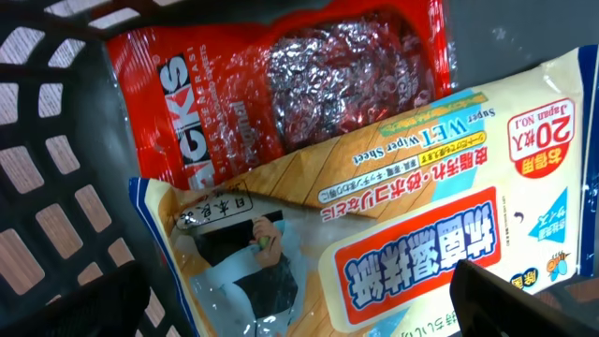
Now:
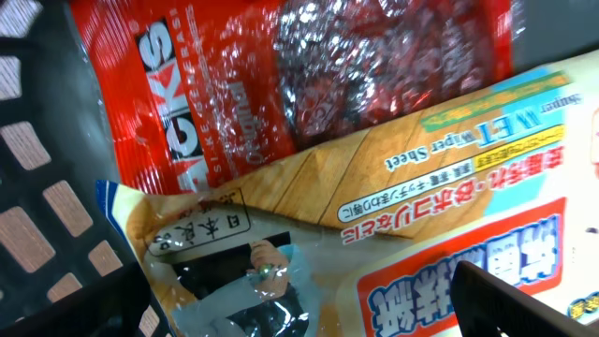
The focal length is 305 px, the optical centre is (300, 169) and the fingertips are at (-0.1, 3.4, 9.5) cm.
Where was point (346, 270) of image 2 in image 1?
[325, 243]
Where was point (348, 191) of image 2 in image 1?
[325, 180]
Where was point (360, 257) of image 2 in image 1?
[336, 233]
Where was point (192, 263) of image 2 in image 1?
[208, 235]
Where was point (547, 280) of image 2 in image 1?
[488, 256]
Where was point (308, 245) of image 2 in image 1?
[296, 221]
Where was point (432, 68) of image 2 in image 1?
[390, 90]
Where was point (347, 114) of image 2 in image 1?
[325, 125]
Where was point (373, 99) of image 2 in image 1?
[345, 114]
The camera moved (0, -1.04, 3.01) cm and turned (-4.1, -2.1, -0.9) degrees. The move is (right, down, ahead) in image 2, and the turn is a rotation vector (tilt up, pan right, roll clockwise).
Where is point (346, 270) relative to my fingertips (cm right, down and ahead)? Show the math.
In image 1: (325, 243)
Lens distortion: small
Without the rotation = (325, 243) rotated by (4.1, 2.1, 0.9) degrees = (335, 221)
Disparity in y = 221 - 270 = -49 px
Pixels from centre = 221 - 169 = 52 px
Depth = (focal length * move down - pixels from centre * move ahead) / disparity = (305 * (-1.04) - 52 * 3.01) / (-49) = (-317.2 - 156.52) / (-49) = -473.72 / (-49) = 9.7 cm
Right of the camera = (x - centre x) * depth / focal length = (346 - 300) * 9.7 / 305 = 1.5 cm
Down from the camera = (y - centre y) * depth / focal length = (270 - 169) * 9.7 / 305 = 3.2 cm
From the fingertips = (right, down, depth) - fingertips = (1.5, 3.2, 9.7) - (-0.1, 3.4, 9.5) = (1.6, -0.2, 0.2) cm
Is that point where the fingertips would close? yes
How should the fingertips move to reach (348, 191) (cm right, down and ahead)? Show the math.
In image 1: (325, 180)
Lens distortion: small
Without the rotation = (325, 180) rotated by (4.1, 2.1, 0.9) degrees = (336, 159)
Disparity in y = 159 - 191 = -32 px
Pixels from centre = 159 - 169 = -10 px
Depth = (focal length * move down - pixels from centre * move ahead) / disparity = (305 * (-1.04) - (-10) * 3.01) / (-32) = (-317.2 - (-30.1)) / (-32) = -287.1 / (-32) = 9.0 cm
Right of the camera = (x - centre x) * depth / focal length = (348 - 300) * 9.0 / 305 = 1.4 cm
Down from the camera = (y - centre y) * depth / focal length = (191 - 169) * 9.0 / 305 = 0.6 cm
From the fingertips = (right, down, depth) - fingertips = (1.4, 0.6, 9.0) - (-0.1, 3.4, 9.5) = (1.5, -2.8, -0.5) cm
Is that point where the fingertips would close? no
